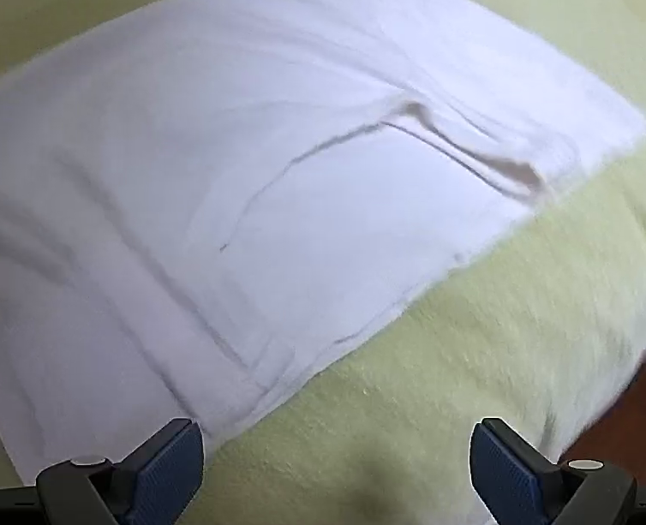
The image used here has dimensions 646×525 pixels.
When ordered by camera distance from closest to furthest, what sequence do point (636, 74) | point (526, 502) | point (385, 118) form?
point (526, 502), point (385, 118), point (636, 74)

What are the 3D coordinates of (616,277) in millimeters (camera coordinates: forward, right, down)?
(270, 135, 6)

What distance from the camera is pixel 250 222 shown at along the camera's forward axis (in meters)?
0.26

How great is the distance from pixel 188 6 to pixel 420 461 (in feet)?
0.94

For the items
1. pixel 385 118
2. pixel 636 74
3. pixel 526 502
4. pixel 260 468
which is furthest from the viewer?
pixel 636 74

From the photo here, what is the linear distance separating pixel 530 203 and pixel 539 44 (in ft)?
0.45

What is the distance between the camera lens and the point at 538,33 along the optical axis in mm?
370

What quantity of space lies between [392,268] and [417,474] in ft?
0.27

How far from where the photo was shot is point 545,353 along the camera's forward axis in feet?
0.79

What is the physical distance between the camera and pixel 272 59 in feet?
1.05

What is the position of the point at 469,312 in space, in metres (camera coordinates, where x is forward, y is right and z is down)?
(0.245, 0.058, 0.019)

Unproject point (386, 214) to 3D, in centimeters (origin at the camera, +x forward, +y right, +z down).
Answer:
(26.6, 2.7, -2.0)

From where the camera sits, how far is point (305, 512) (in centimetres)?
19.8

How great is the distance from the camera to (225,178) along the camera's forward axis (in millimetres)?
266

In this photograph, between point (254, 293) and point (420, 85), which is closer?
point (254, 293)

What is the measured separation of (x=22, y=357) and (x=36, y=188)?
0.09m

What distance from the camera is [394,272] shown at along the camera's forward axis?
0.25m

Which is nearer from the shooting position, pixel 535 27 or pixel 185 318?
pixel 185 318

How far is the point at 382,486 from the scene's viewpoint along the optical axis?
0.20 m

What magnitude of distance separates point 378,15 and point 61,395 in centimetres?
26.8

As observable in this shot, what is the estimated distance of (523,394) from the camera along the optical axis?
23.1cm

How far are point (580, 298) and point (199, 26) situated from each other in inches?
9.72
